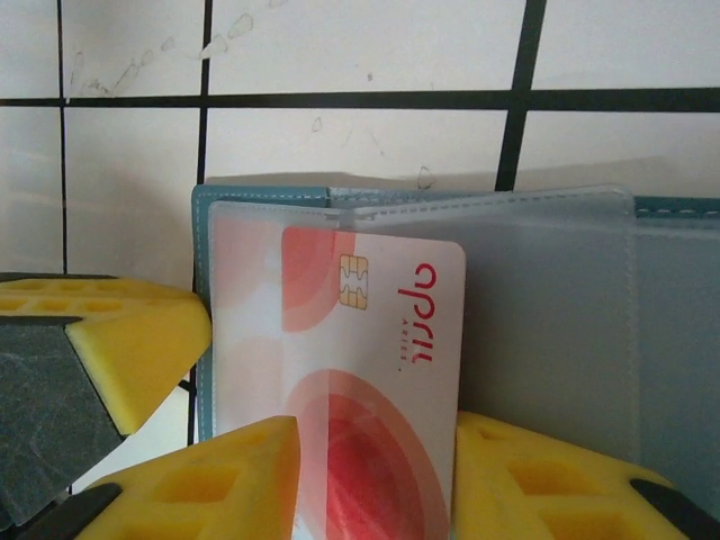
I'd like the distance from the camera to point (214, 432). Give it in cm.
15.1 cm
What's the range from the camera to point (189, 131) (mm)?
147 mm
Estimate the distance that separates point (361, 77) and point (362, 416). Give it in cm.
8.0 cm
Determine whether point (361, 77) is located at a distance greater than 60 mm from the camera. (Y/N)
Y
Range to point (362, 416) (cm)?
9.4 cm
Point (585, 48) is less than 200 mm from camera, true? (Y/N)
Y
